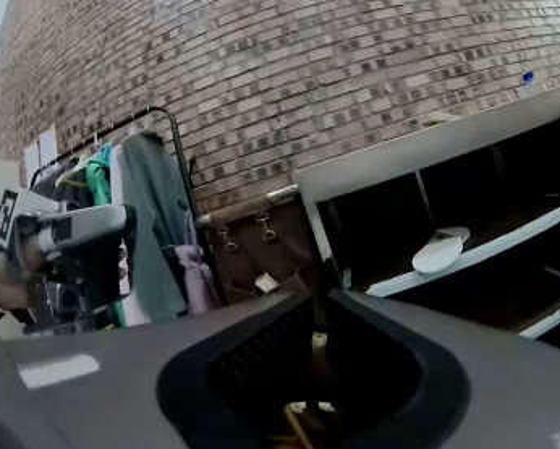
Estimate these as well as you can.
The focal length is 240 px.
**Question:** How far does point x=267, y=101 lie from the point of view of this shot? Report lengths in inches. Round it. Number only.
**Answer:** 38

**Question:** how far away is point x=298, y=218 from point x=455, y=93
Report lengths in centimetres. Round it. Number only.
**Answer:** 93

